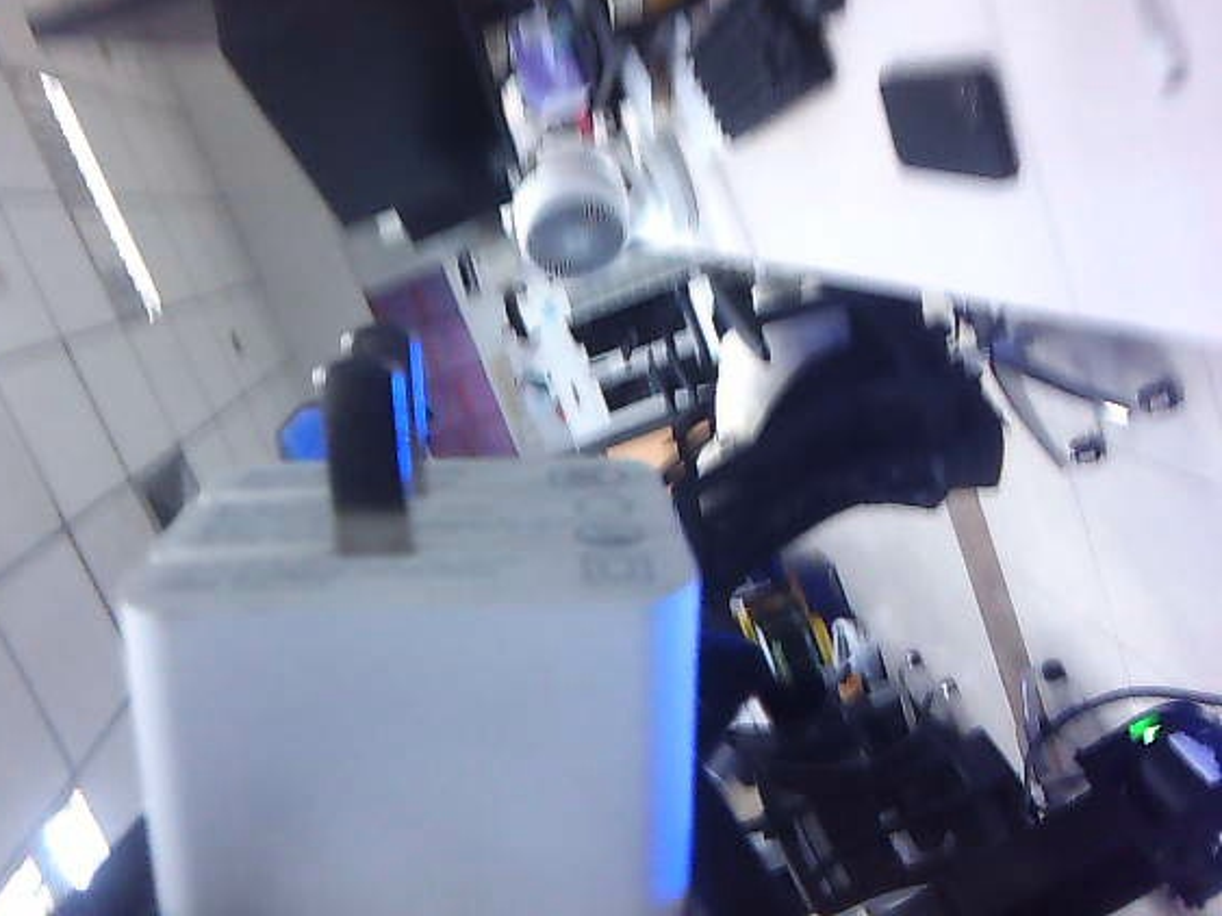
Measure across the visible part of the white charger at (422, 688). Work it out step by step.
Physical span: about 4.5 cm
Endpoints: (133, 688), (693, 688)
Apparent span = 693 - 133 = 560 px
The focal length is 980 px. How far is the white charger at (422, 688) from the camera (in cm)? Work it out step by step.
Depth = focal length * physical span / apparent span = 980 * 4.5 / 560 = 7.9 cm
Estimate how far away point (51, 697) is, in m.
2.87
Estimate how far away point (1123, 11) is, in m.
0.51
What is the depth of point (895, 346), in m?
1.79
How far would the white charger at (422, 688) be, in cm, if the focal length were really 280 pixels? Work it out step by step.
Depth = focal length * physical span / apparent span = 280 * 4.5 / 560 = 2.2 cm
